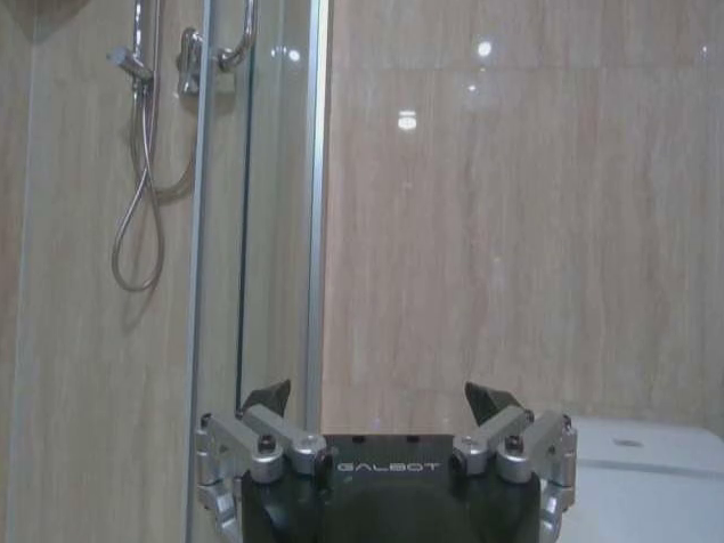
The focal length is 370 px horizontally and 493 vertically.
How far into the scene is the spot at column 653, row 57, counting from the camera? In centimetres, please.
85.3 centimetres
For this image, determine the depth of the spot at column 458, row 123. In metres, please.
0.905 metres
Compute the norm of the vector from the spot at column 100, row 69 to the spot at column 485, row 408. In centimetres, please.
123.7 centimetres
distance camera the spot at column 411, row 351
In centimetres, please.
86.3 centimetres
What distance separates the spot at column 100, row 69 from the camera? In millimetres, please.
1018 millimetres
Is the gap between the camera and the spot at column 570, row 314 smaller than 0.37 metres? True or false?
False
